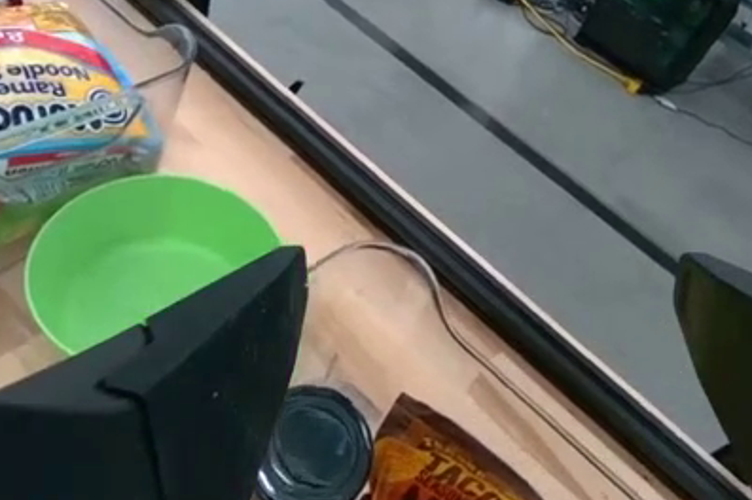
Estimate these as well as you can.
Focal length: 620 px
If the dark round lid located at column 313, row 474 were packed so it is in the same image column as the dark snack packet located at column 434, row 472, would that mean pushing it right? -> yes
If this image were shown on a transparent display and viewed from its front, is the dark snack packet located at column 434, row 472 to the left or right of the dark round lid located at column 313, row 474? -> right
